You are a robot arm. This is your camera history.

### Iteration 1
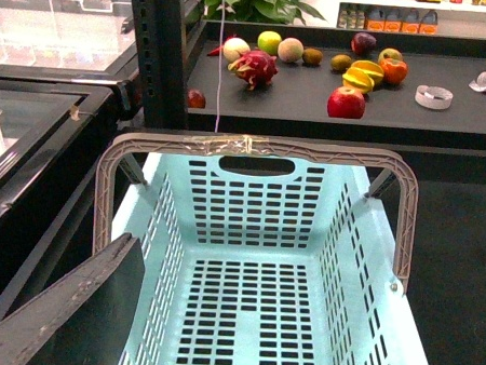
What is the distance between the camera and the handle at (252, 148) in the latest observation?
I'd say 0.374m.
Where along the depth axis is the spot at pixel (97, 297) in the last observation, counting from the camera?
0.081m from the camera.

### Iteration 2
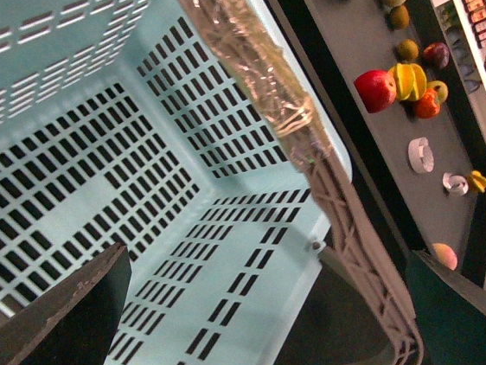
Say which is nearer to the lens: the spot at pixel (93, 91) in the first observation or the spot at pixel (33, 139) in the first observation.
The closer one is the spot at pixel (33, 139) in the first observation.
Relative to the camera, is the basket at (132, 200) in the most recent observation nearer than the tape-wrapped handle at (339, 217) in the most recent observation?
No
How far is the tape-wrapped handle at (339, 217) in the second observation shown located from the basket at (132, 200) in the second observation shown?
My estimate is 0.316m.
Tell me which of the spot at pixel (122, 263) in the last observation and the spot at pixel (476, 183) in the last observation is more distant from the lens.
The spot at pixel (476, 183) in the last observation is the farther one.
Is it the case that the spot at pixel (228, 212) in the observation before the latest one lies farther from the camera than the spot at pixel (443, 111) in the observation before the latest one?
No
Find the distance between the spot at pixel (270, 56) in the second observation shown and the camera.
I'd estimate 0.114m.
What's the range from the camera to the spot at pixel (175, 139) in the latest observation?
Maybe 0.460m.
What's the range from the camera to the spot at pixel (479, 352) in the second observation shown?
I'd estimate 0.077m.
